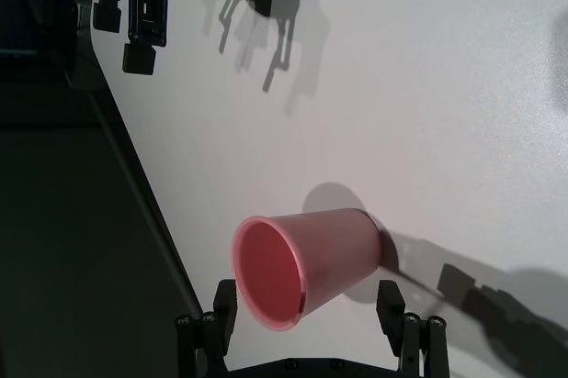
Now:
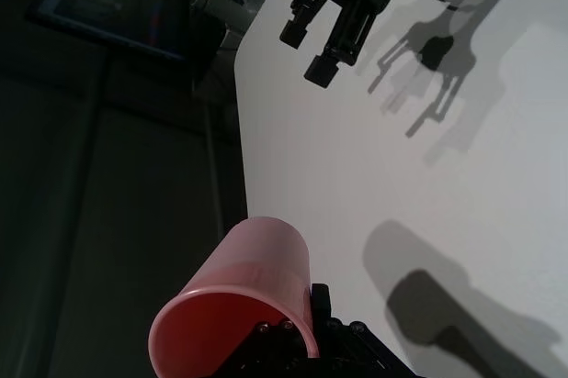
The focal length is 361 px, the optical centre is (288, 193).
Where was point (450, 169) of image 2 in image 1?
[306, 116]
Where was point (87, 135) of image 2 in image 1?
out of view
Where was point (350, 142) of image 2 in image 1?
[219, 109]
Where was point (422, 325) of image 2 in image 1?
hidden
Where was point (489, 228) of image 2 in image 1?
[349, 167]
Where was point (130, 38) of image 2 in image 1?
out of view
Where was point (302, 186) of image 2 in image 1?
[193, 164]
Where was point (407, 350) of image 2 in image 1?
hidden
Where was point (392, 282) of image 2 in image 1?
hidden
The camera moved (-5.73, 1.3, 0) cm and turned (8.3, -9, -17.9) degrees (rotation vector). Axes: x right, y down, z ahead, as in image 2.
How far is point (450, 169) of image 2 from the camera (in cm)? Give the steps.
Same point in image 1: (306, 116)
Lens distortion: small
Without the rotation = (306, 116) rotated by (-8.3, 9, 17.9) degrees = (377, 186)
Parallax in x = 377 - 450 = -73 px
Pixels from centre = 377 - 288 = 89 px
Depth = (focal length · move right - pixels from centre · move ahead) / parallax = (361 · (-5.73) - 89 · 0) / (-73) = (-2068.53 - 0) / (-73) = -2068.53 / (-73) = 28.3 cm
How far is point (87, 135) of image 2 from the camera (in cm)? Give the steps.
Same point in image 1: out of view, so can't triangulate
Depth ≈ 86.7 cm
